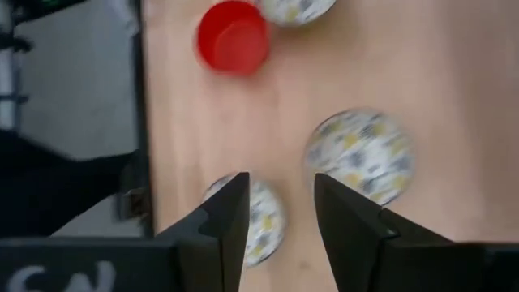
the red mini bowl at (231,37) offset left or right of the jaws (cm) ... 5.6 left
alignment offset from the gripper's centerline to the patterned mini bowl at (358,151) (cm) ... 12.8 right and 7.7 down
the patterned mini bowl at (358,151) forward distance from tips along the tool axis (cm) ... 24.4
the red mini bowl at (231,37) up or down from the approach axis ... up
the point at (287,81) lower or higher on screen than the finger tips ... higher
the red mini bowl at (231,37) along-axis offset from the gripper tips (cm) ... 39.7
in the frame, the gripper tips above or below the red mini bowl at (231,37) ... below
